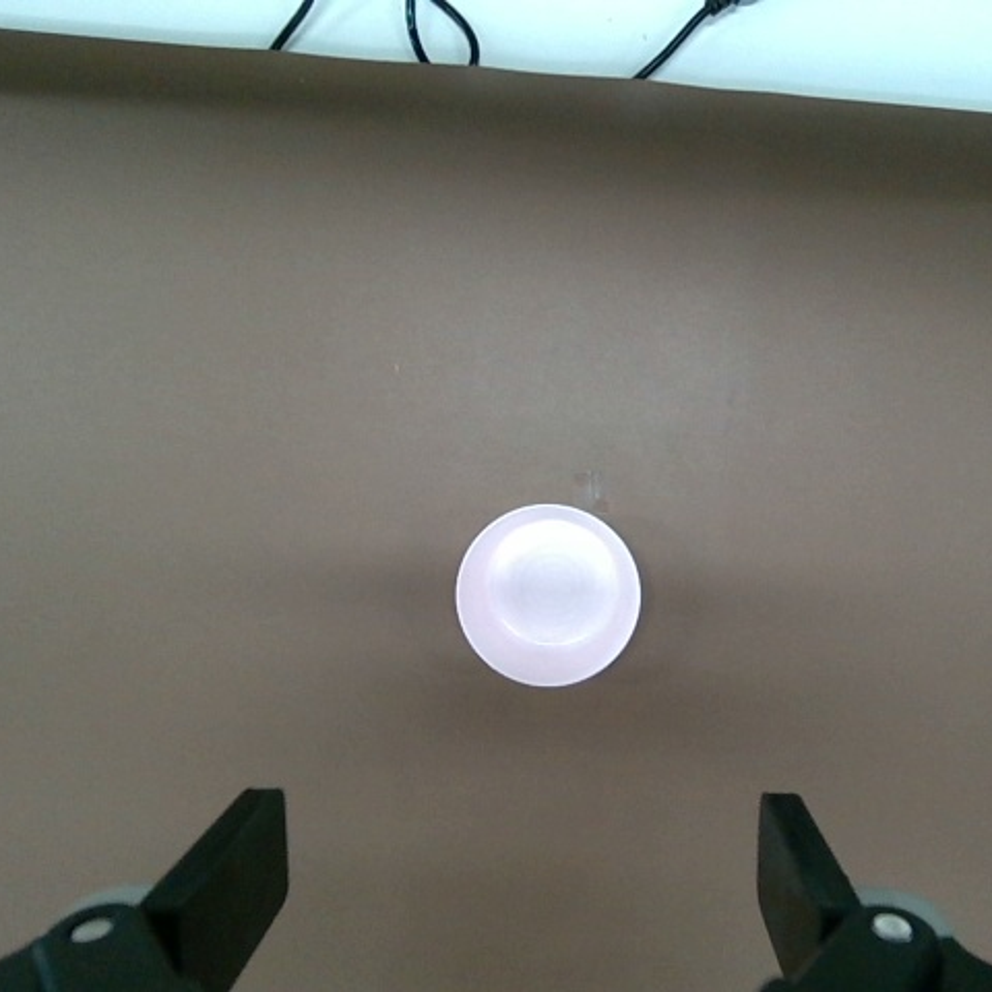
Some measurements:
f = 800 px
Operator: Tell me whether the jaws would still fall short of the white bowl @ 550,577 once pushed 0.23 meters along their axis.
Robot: yes
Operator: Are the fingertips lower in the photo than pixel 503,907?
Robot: no
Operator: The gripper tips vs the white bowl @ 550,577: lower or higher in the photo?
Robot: lower
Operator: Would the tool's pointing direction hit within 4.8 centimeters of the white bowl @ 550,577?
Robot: yes
